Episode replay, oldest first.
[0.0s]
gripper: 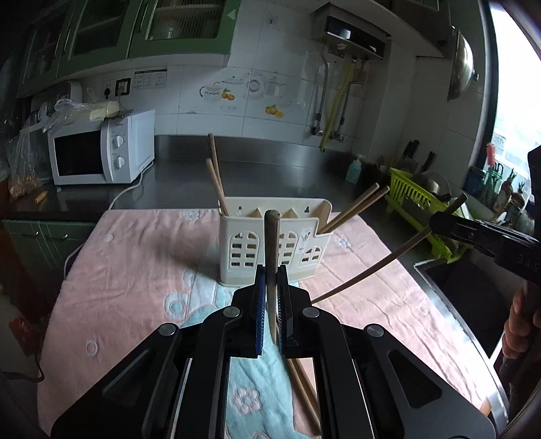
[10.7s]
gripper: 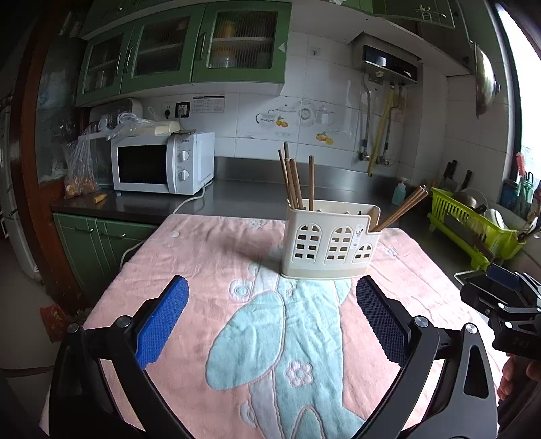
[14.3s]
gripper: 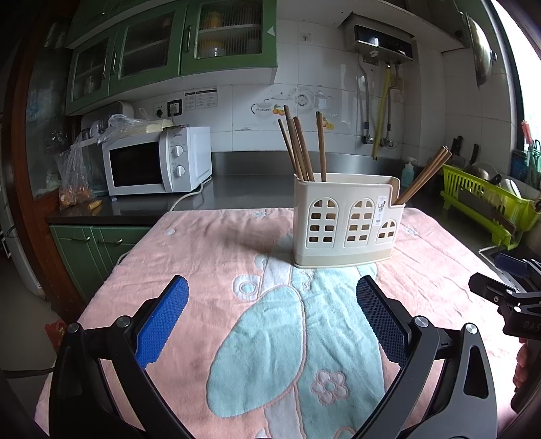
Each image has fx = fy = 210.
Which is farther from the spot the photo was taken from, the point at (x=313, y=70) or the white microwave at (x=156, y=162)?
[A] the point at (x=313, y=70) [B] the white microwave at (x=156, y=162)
[A]

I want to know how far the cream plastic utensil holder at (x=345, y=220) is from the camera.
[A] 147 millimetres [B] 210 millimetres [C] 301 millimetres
[C]

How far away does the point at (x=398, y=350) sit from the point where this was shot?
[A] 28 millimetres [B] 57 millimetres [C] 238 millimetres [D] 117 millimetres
[B]

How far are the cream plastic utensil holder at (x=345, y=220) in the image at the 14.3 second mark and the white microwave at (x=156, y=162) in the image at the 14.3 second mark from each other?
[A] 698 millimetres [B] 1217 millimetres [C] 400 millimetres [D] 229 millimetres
[A]

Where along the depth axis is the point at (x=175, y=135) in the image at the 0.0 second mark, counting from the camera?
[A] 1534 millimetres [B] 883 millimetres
[B]

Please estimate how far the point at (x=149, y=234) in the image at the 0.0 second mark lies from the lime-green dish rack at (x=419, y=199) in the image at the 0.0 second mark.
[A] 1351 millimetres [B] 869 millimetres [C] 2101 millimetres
[B]

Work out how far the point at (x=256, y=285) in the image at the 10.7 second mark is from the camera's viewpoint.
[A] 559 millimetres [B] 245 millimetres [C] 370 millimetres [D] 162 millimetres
[C]

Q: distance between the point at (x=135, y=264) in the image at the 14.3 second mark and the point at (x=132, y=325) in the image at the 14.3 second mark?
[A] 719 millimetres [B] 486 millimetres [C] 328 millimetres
[C]

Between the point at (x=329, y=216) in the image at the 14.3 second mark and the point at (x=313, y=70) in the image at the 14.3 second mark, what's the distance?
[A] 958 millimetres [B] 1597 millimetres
[A]

